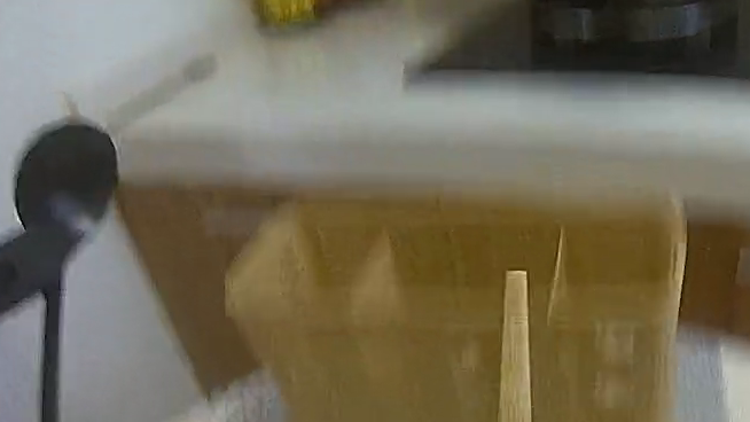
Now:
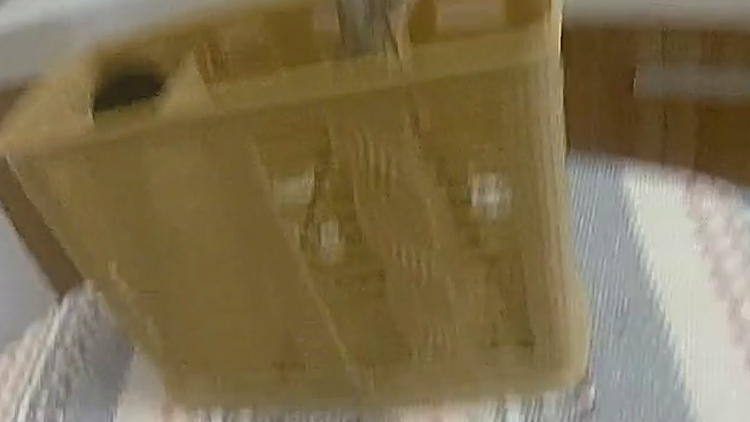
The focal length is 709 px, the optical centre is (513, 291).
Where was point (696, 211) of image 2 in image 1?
out of view
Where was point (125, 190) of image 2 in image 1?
[339, 351]
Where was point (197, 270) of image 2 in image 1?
[385, 412]
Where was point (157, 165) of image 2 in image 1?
[371, 340]
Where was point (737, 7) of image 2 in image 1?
out of view
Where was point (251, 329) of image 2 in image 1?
out of view
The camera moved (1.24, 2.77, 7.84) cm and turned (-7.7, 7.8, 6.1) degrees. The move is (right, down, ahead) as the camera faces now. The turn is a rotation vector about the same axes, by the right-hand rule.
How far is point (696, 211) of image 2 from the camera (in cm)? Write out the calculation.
In image 1: out of view, so can't triangulate
Depth ~ 33.1 cm
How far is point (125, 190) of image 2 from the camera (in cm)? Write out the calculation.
In image 1: (339, 351)
Lens distortion: too large to triangulate
Depth ~ 19.5 cm
